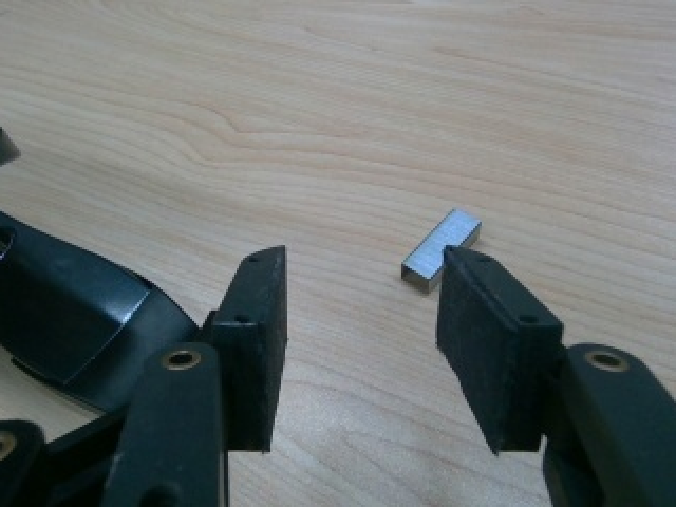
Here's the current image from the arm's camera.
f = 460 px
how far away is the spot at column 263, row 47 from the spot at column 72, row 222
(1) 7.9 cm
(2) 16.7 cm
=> (2) 16.7 cm
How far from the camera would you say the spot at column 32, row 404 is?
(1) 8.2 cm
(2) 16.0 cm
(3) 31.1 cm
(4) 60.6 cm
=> (2) 16.0 cm
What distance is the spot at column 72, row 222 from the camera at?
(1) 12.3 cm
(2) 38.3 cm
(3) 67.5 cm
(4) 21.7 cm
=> (4) 21.7 cm
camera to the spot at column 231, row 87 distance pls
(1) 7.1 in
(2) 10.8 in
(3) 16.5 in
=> (2) 10.8 in
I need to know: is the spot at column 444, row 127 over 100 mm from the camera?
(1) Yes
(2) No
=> (1) Yes
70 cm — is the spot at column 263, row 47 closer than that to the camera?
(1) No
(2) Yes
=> (2) Yes
